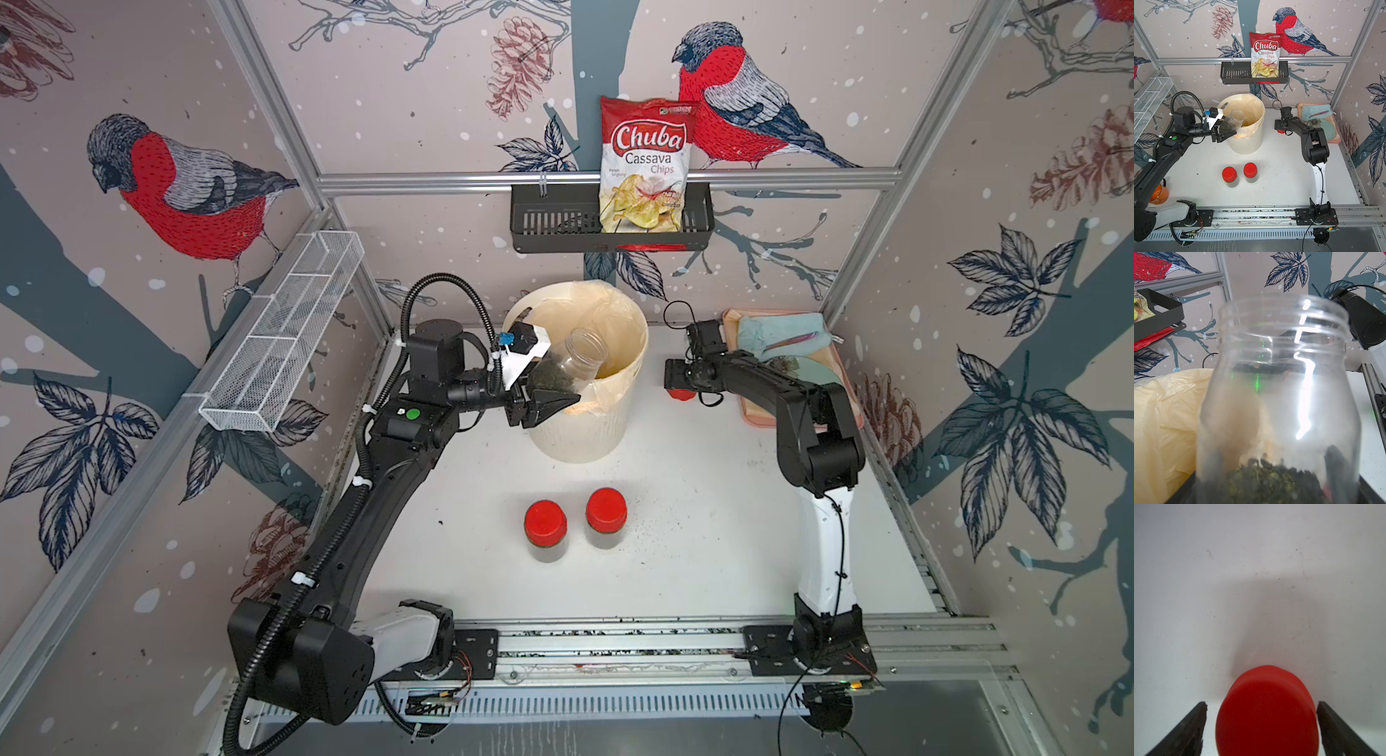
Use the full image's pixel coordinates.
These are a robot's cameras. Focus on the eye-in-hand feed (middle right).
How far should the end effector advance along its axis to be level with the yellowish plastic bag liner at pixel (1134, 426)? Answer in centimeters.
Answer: 11.6 cm
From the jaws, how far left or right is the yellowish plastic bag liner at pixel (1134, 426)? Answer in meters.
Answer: Left by 0.230 m
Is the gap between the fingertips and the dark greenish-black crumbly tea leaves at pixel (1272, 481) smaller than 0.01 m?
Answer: No
